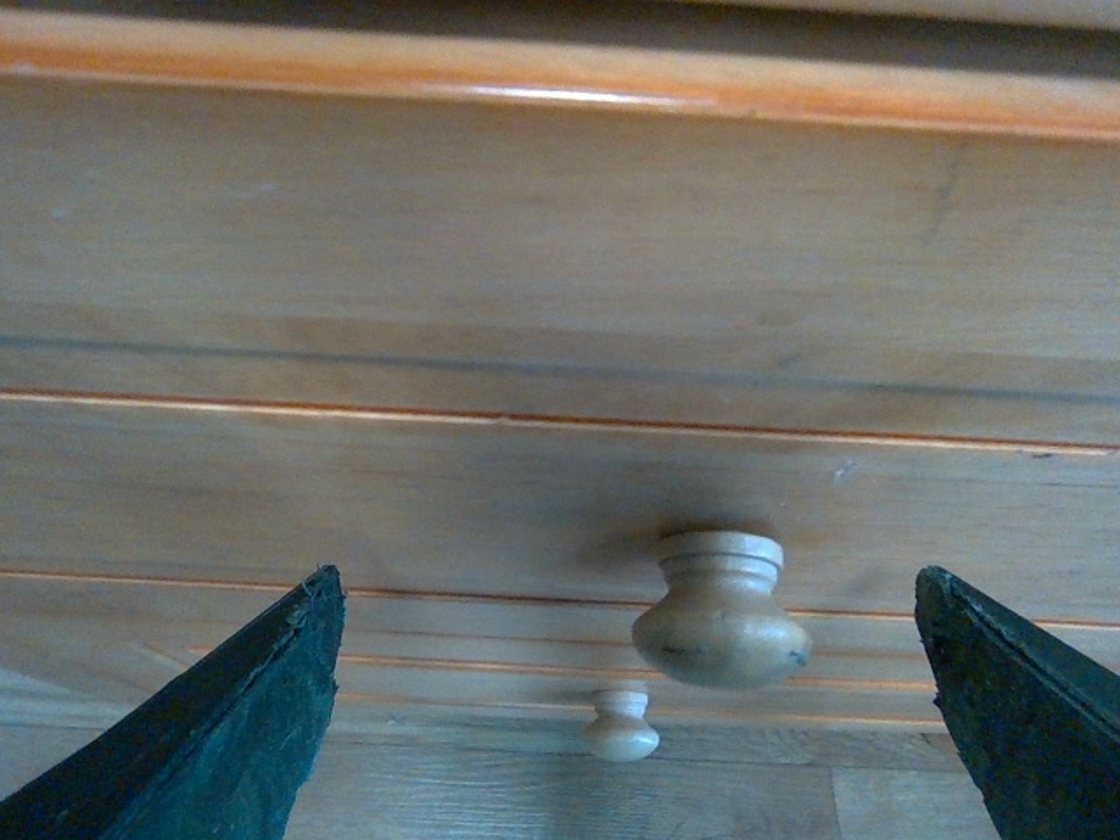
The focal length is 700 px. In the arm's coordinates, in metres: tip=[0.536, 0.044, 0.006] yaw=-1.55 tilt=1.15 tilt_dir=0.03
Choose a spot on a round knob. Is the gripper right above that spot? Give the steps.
Round knob: at (718, 609)
Spot straight below the gripper: (615, 584)
Error right in the picture ≈ 0.013 m
Error up in the picture ≈ -0.005 m
Picture right, in the arm's axes = (cos(yaw), sin(yaw)) = (cos(-1.55), sin(-1.55)) = (0.021, -1.000)
Picture up, in the arm's axes = (-sin(yaw), cos(yaw)) = (1.000, 0.021)
Move = error right × picture right + error up × picture up = 0.013 × (0.021, -1.000) + (-0.005) × (1.000, 0.021) = (-0.005, -0.013) m
Target = tip + move = (0.536, 0.044) + (-0.005, -0.013) = (0.531, 0.031) m
Distance to move = √((-0.005)² + (-0.013)²) = 0.014 m
Lined up (within 0.02 m)? 0.014 < 0.02, so yes
